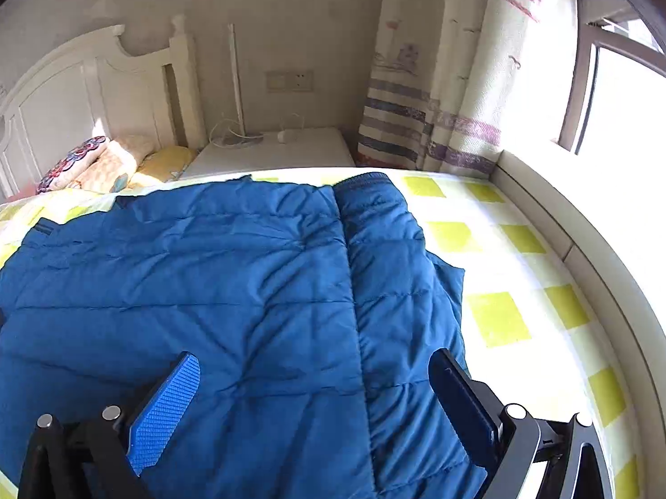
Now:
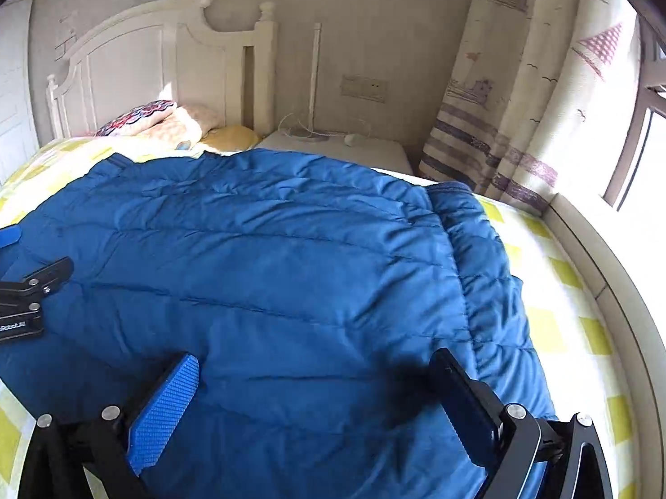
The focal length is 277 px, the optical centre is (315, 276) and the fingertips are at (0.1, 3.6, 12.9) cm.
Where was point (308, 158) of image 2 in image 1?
[197, 191]
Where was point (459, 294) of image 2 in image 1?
[351, 332]
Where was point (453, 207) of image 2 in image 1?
[363, 206]
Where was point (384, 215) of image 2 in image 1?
[272, 244]
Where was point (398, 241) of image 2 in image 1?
[275, 278]
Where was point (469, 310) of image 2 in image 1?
[364, 349]
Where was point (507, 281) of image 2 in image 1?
[423, 295]
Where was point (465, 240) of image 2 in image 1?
[367, 252]
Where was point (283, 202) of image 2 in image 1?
[164, 257]
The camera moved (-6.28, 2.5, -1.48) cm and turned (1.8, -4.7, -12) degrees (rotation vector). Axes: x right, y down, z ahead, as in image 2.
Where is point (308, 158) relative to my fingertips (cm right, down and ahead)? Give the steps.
Same point in image 1: (197, 191)
Lens distortion: too large to triangulate
Estimated depth ≈ 24.8 cm
Right of the camera ≈ -0.7 cm
Down from the camera ≈ -11.3 cm
Offset = (right, down, depth) − fingertips = (-0.7, -11.3, 24.8) − (0.1, 3.6, 12.9) = (-0.8, -14.9, 11.9) cm
Between the fingers? no
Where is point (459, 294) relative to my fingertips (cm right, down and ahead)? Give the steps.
Same point in image 1: (351, 332)
Lens distortion: too large to triangulate
Estimated depth ≈ 14.8 cm
Right of the camera ≈ 8.5 cm
Down from the camera ≈ 1.1 cm
Offset = (right, down, depth) − fingertips = (8.5, 1.1, 14.8) − (0.1, 3.6, 12.9) = (8.4, -2.5, 1.9) cm
Between the fingers? no
